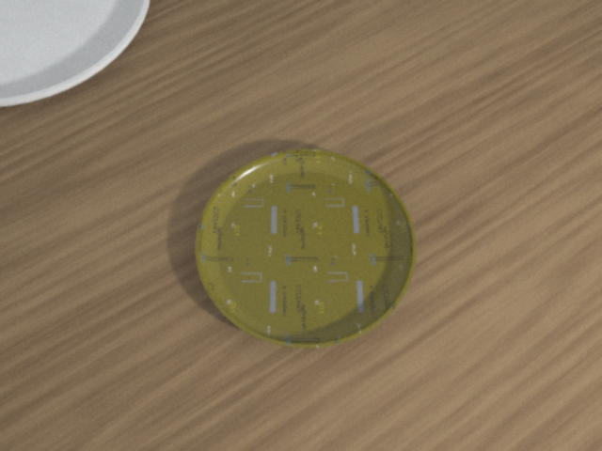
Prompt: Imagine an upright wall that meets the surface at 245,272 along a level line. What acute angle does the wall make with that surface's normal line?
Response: ~0 deg

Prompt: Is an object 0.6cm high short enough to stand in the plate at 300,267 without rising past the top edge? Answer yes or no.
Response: yes

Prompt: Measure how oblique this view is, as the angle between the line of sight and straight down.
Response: ~28 deg

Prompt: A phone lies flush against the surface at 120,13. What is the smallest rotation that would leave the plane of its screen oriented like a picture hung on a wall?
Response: ~90 deg

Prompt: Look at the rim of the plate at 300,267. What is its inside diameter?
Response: ~12.9cm

